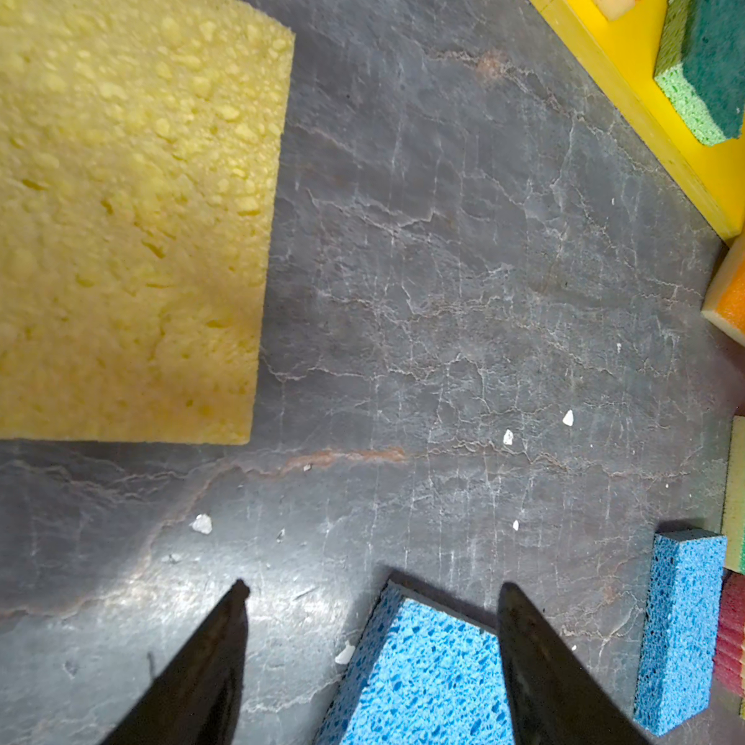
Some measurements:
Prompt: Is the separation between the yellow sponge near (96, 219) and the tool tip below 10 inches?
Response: yes

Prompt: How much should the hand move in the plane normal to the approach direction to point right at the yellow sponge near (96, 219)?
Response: left by 2.7 inches, up by 2.8 inches

